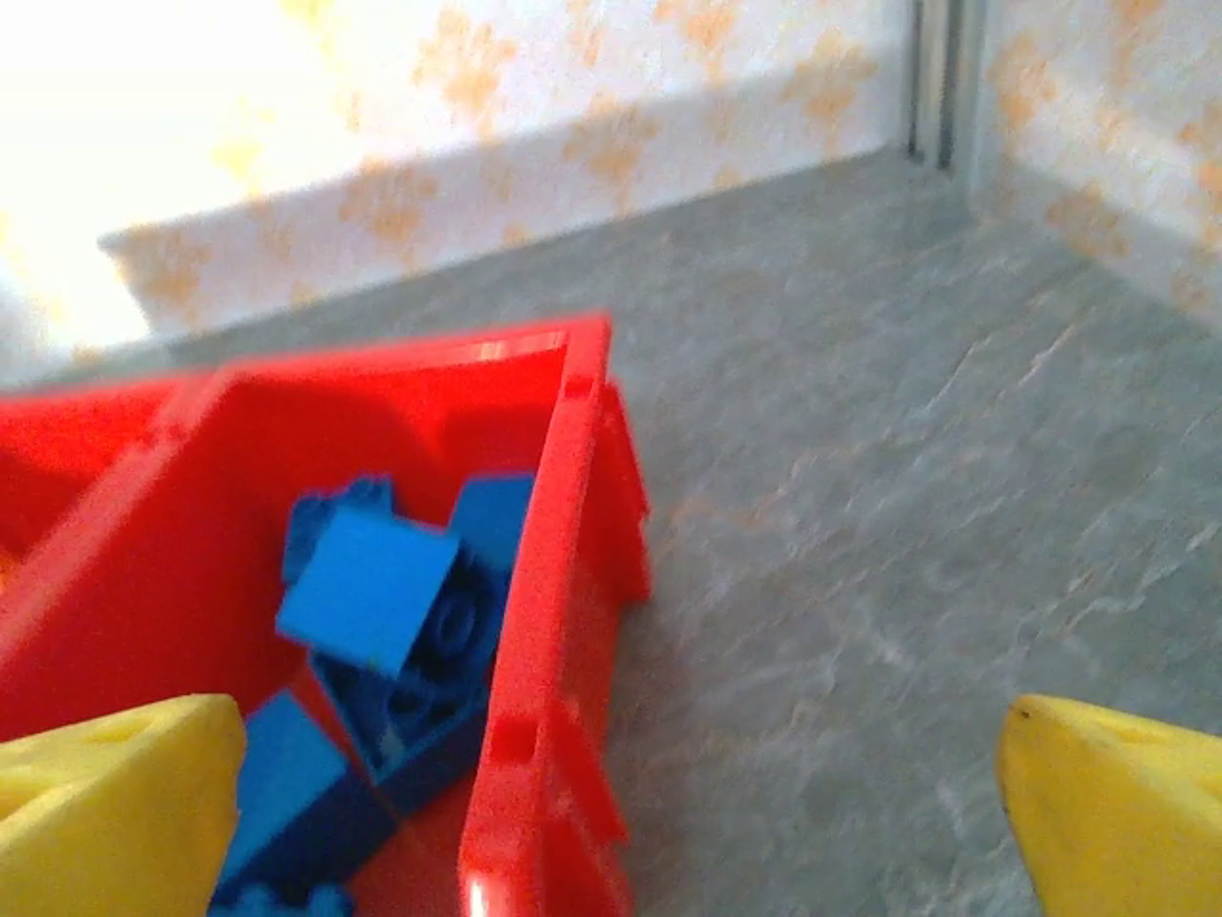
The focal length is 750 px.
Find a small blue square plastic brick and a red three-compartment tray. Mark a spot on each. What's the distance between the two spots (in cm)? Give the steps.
Small blue square plastic brick: at (363, 597), depth ≈ 16.9 cm
Red three-compartment tray: at (149, 491), depth ≈ 17.9 cm
Offset in the image plane ≈ 6.0 cm
Depth offset = 17.9 − 16.9 = 1.0 cm
Straight-line distance = √(offset in the image plane² + depth offset²) = √(6.0² + 1.0²) = 6.1 cm
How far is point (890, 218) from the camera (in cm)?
38.7
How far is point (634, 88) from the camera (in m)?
0.446
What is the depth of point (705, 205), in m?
0.445
